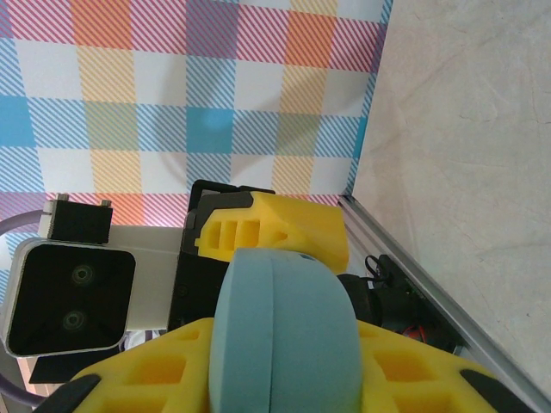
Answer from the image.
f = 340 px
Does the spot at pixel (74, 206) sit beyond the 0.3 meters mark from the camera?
No
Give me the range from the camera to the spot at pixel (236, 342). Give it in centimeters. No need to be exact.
Approx. 6 centimeters
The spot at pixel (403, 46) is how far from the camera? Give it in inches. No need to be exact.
Approx. 21 inches
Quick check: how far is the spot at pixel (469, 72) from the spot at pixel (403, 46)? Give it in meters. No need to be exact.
Approx. 0.16 meters
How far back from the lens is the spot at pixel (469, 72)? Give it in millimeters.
Approx. 402 millimeters
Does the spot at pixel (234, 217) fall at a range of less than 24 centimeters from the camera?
Yes
